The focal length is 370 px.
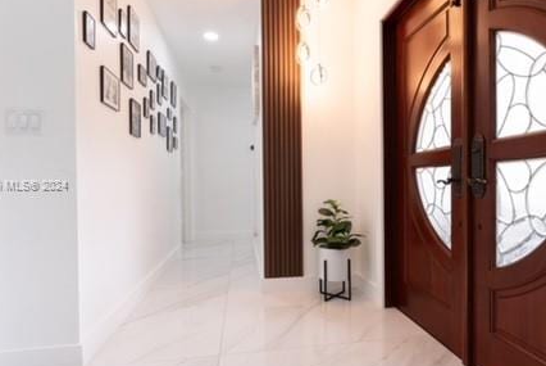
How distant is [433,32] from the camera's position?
1976 mm

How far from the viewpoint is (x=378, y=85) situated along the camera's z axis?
8.20ft

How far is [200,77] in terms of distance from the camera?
570 cm

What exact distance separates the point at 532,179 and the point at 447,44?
88 cm

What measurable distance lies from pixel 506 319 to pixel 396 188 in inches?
45.4

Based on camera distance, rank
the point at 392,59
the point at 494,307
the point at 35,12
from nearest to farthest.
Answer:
1. the point at 494,307
2. the point at 35,12
3. the point at 392,59

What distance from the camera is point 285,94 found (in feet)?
9.63

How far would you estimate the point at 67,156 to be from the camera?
1.86m

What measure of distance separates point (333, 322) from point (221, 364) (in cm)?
78

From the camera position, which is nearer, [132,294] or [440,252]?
[440,252]

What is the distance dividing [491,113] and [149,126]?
2.80 m

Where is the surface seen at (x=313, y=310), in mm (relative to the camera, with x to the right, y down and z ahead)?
(287, 877, 2509)

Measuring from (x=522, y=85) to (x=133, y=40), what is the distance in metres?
2.62

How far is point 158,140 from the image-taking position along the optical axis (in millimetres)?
3798

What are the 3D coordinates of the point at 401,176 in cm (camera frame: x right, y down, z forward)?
(88, -4, 242)

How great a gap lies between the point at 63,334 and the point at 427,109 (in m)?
2.26

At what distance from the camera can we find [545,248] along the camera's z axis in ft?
4.15

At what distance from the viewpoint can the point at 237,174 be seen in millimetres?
6176

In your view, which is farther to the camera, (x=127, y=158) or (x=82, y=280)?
(x=127, y=158)

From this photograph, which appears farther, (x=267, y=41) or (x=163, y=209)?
(x=163, y=209)

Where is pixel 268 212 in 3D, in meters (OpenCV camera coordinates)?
(-0.02, 0.24, 2.93)

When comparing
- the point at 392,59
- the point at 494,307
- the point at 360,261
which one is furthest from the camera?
the point at 360,261

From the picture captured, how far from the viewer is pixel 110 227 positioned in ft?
7.70
